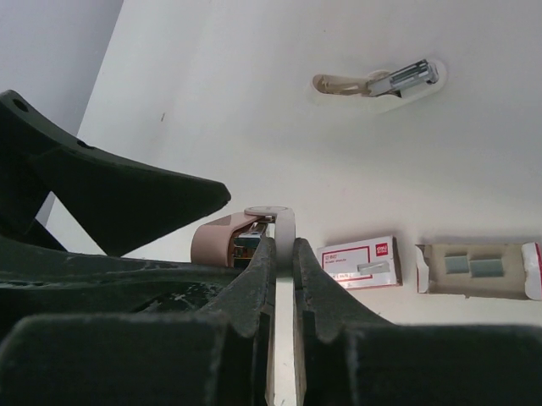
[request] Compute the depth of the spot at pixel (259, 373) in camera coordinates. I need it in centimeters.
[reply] 5.4
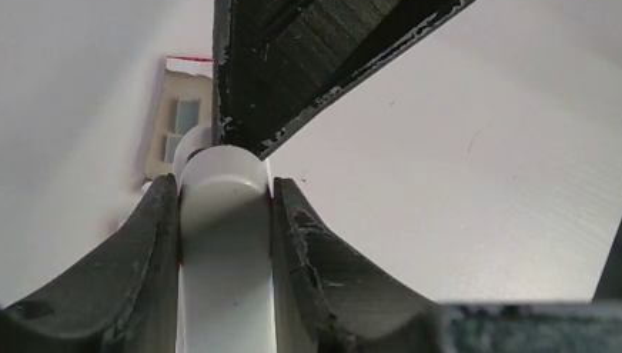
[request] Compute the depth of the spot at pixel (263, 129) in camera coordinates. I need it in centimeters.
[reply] 15.7
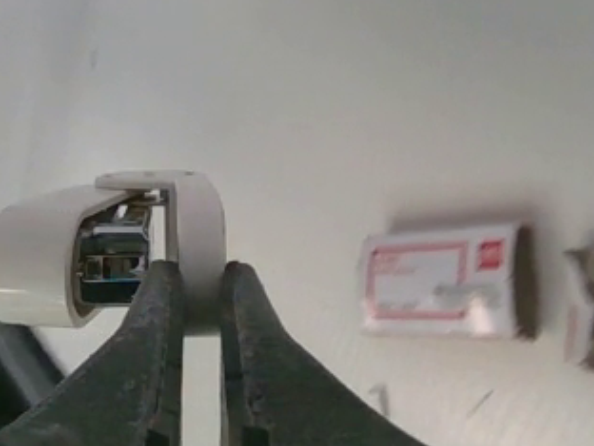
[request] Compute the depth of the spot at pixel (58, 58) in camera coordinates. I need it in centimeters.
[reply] 56.0
